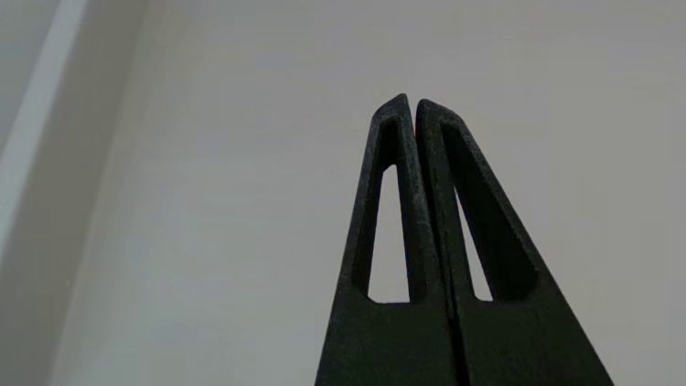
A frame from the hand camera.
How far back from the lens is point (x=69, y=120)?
28.2 cm
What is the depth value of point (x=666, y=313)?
28.0 cm
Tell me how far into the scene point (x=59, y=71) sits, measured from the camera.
27.2 cm
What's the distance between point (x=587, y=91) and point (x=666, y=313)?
13.3 cm
